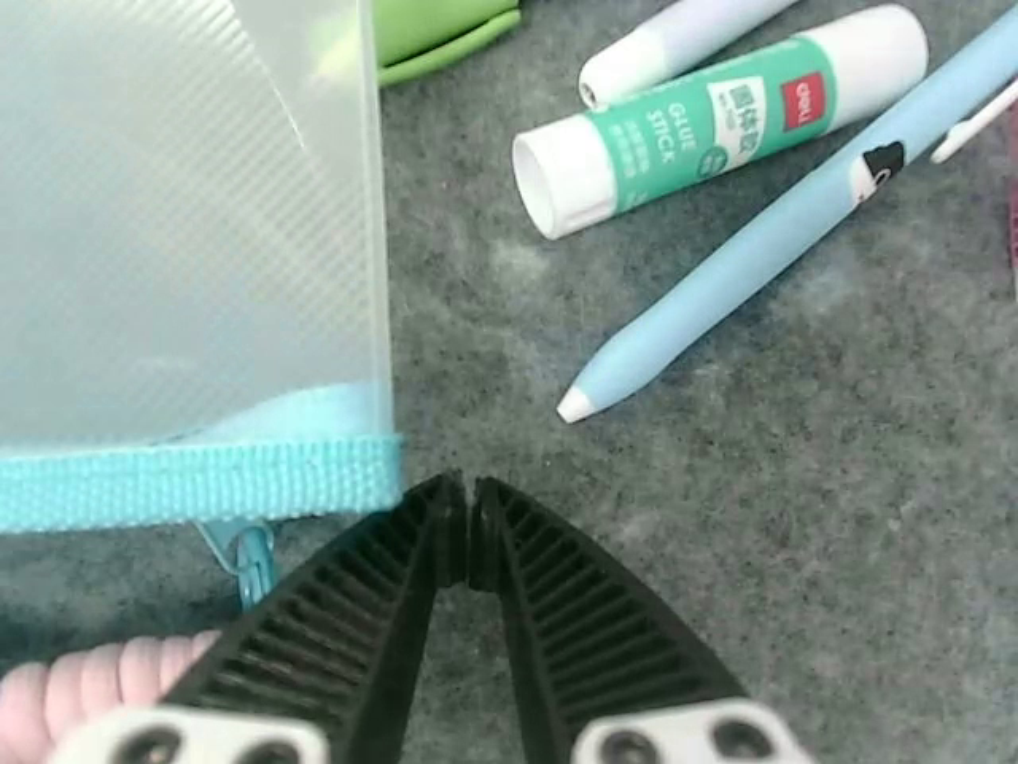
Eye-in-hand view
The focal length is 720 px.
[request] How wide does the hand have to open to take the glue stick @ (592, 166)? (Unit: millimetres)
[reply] About 20 mm across.
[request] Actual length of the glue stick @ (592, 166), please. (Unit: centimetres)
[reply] It measures roughly 9.4 cm.
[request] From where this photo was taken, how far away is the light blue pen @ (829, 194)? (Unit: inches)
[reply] It's about 5.9 in away.
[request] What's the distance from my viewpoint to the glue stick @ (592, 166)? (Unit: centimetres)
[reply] It's roughly 13.9 cm from the lens.
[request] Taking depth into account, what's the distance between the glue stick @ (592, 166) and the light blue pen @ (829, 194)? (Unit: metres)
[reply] About 0.051 m, straight-line.
